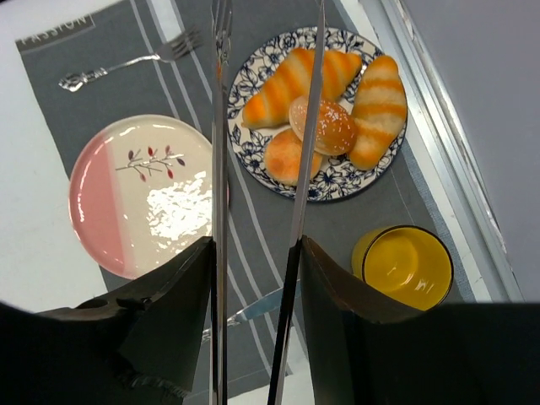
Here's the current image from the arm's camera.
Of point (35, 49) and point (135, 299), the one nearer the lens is point (135, 299).
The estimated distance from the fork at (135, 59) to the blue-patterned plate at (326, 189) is thirty centimetres.
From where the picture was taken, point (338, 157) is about forty-one centimetres away.
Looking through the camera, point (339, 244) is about forty-one centimetres away.
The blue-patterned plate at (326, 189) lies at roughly forty centimetres from the camera.
